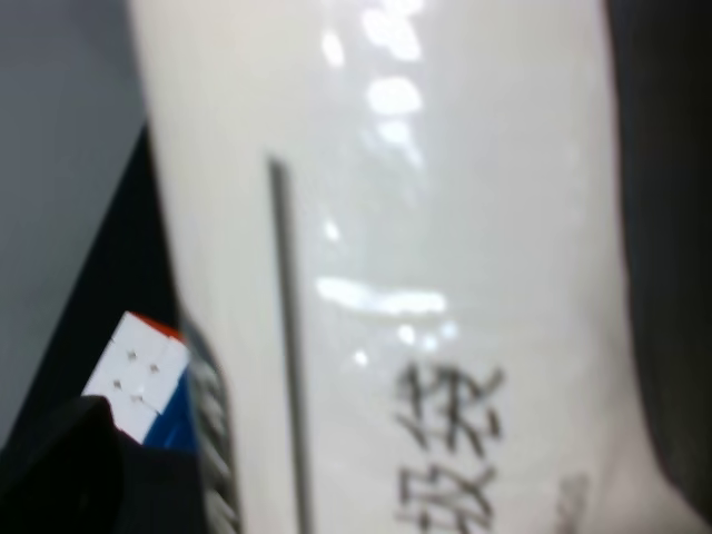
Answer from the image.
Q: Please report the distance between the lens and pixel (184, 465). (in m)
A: 0.424 m.
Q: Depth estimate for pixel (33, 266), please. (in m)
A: I'd estimate 0.511 m.
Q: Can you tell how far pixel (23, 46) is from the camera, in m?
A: Pixel (23, 46) sits about 0.491 m away.
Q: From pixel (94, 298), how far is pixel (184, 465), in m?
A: Straight line: 0.153 m.
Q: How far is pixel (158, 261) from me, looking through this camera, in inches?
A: Around 19.2 in.
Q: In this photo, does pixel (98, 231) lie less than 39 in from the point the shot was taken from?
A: Yes.
